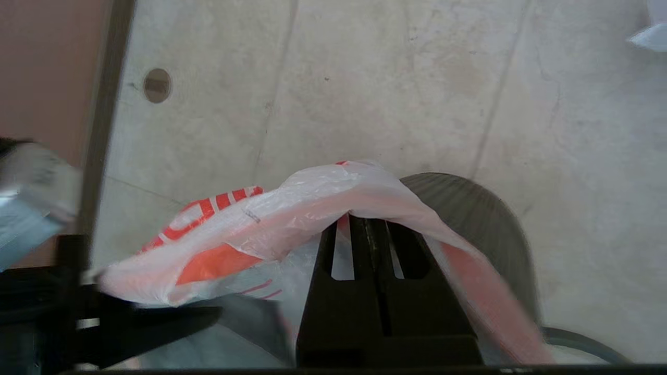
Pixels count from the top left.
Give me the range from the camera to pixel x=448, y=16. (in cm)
42.2
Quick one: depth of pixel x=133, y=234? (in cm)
60.5
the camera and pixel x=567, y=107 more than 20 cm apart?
Yep.
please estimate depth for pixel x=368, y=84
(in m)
0.455
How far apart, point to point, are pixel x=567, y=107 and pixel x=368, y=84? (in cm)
23.7
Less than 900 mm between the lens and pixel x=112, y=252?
Yep.
